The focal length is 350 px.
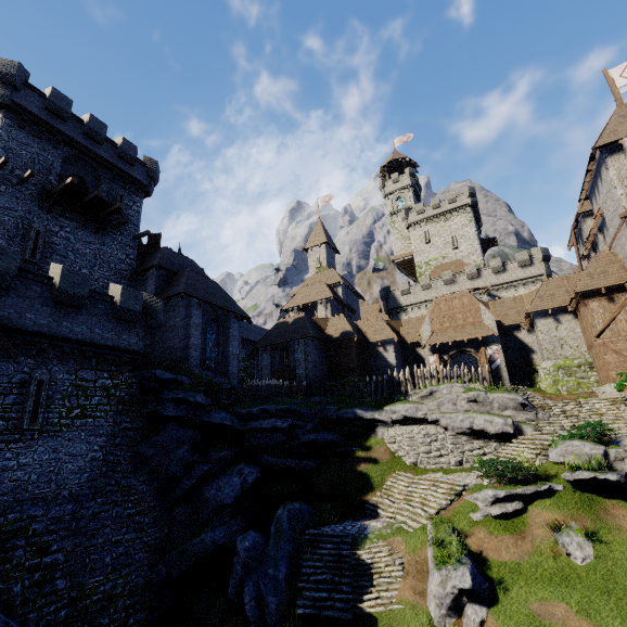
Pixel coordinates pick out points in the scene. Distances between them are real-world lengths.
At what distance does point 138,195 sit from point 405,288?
35393mm

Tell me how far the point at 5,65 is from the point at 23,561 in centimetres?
2803

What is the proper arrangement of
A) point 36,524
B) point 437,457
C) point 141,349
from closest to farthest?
point 36,524, point 141,349, point 437,457

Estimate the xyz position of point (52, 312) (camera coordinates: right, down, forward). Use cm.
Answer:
(-1236, -1, 1646)

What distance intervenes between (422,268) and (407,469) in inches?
1568

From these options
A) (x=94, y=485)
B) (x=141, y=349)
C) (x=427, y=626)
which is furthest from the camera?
(x=141, y=349)

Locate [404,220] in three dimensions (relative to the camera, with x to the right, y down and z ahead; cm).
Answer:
(1553, -1581, 5969)

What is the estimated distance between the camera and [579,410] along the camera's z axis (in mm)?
21376

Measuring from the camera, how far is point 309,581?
14482 mm

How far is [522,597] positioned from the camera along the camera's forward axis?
1179 cm

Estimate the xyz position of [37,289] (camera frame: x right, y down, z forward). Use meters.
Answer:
(-12.80, -1.12, 16.14)

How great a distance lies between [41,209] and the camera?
2271 cm

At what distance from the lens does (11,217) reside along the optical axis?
2111cm

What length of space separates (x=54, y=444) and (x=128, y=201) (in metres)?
20.2

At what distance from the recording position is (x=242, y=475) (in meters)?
19.7

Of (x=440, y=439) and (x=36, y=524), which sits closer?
(x=36, y=524)

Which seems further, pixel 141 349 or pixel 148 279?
pixel 148 279

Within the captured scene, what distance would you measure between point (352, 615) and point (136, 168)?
33.1 meters

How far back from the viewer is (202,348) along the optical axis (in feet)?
80.2

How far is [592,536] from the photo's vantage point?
12670 millimetres

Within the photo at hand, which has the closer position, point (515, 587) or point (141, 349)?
point (515, 587)

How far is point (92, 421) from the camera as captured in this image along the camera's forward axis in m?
17.3

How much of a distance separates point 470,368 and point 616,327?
21.1 metres
